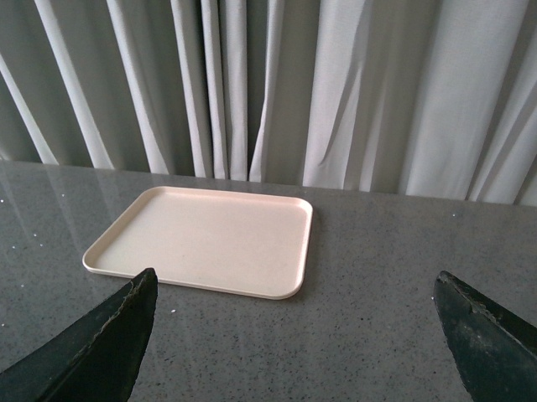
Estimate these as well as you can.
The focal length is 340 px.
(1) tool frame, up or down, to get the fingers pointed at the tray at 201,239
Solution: It's down in the gripper's frame.
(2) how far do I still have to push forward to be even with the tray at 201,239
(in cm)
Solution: Looks like 34 cm.
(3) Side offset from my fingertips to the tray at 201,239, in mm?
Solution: 111 mm to the left, more or less.
